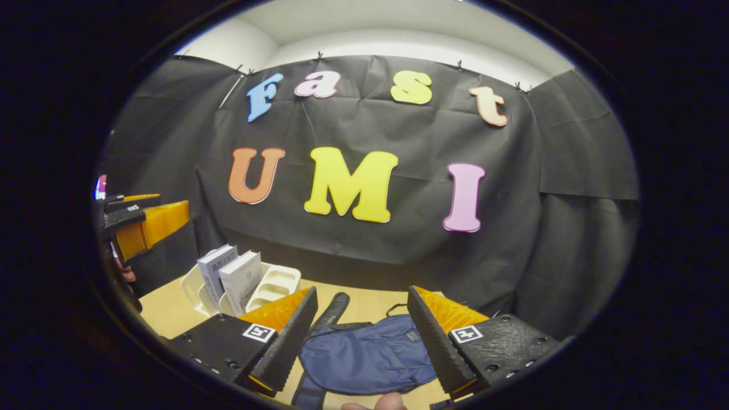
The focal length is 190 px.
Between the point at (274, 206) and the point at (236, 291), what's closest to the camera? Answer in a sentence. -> The point at (236, 291) is the nearer one.
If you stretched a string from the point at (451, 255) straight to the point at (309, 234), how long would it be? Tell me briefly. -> Around 60.5 cm, point to point.
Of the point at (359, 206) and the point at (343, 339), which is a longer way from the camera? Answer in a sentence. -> The point at (359, 206), it's more distant.
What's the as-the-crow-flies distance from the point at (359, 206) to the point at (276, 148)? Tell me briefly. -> 49.5 cm
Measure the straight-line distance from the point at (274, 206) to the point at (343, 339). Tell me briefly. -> About 64.8 cm.
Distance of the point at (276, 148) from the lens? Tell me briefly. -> 73.4 cm.
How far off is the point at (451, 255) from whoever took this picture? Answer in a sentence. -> The camera is 68.1 cm from the point at (451, 255).
